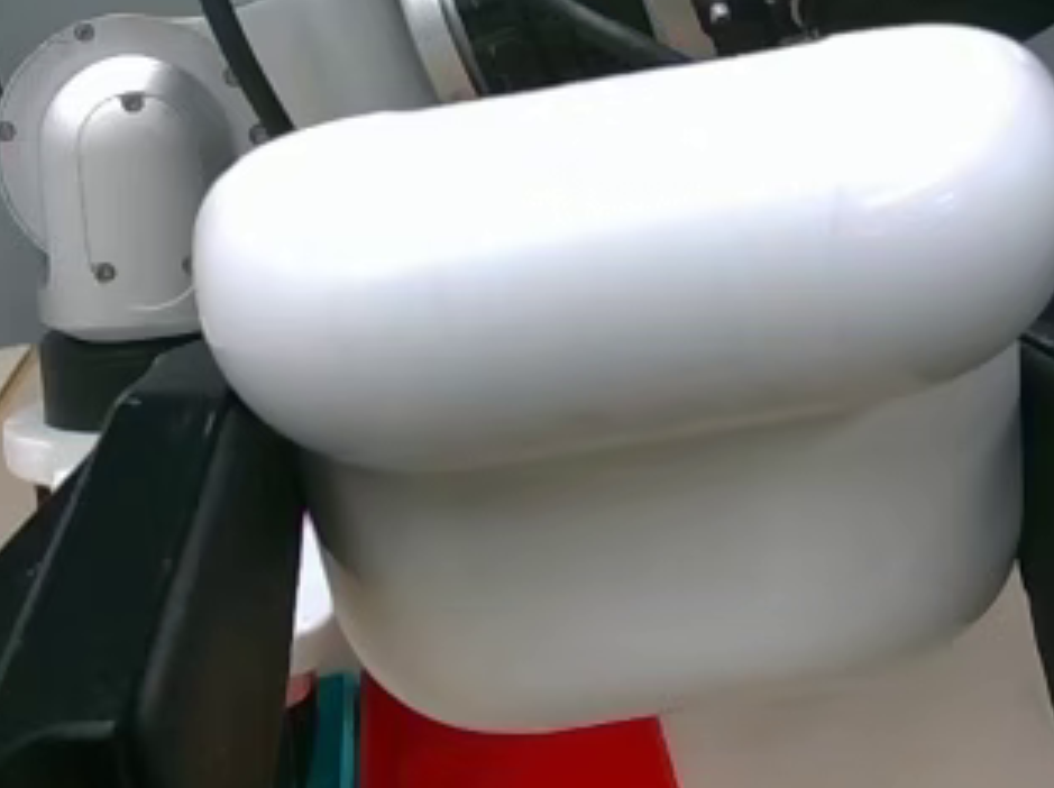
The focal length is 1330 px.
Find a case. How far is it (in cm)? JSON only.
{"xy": [658, 358], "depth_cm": 7.5}
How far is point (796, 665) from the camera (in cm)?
9.4
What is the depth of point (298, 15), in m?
0.29
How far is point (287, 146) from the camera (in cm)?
7.9
